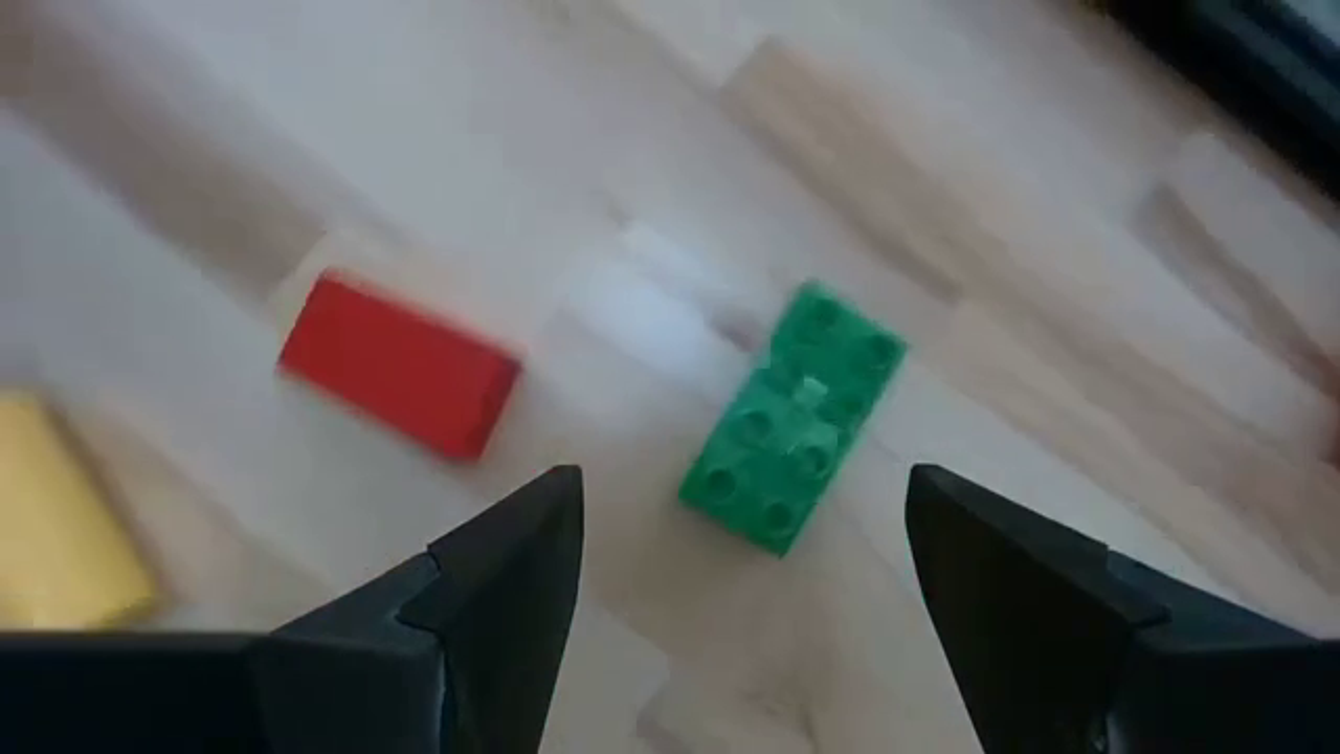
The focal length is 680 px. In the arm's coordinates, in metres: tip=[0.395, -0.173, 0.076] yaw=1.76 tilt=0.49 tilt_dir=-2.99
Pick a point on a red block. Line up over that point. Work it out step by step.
Red block: pixel (380, 352)
Spot straight below the gripper: (718, 487)
Gap right in the picture ≈ -0.085 m
Gap up in the picture ≈ 0.033 m
Picture right, in the arm's axes = (cos(yaw), sin(yaw)) = (cos(1.76), sin(1.76)) = (-0.188, 0.982)
Picture up, in the arm's axes = (-sin(yaw), cos(yaw)) = (-0.982, -0.188)
Move = gap right · picture right + gap up · picture up = -0.085 · (-0.188, 0.982) + 0.033 · (-0.982, -0.188) = (-0.016, -0.090) m
New position = tip + move = (0.395, -0.173) + (-0.016, -0.090) = (0.379, -0.263) m
Distance to move = √((-0.016)² + (-0.090)²) = 0.091 m
Lined up before the move (within 0.02 m)? 0.091 ≥ 0.02, so no
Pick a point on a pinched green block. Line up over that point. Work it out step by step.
Pinched green block: pixel (784, 436)
Spot straight below the gripper: (718, 487)
Gap right in the picture ≈ 0.016 m
Gap up in the picture ≈ 0.012 m
Picture right, in the arm's axes = (cos(yaw), sin(yaw)) = (cos(1.76), sin(1.76)) = (-0.188, 0.982)
Picture up, in the arm's axes = (-sin(yaw), cos(yaw)) = (-0.982, -0.188)
Move = gap right · picture right + gap up · picture up = 0.016 · (-0.188, 0.982) + 0.012 · (-0.982, -0.188) = (-0.015, 0.013) m
New position = tip + move = (0.395, -0.173) + (-0.015, 0.013) = (0.380, -0.160) m
Distance to move = √((-0.015)² + 0.013²) = 0.01985 m
Lined up before the move (within 0.02 m)? 0.01985 < 0.02, so yes
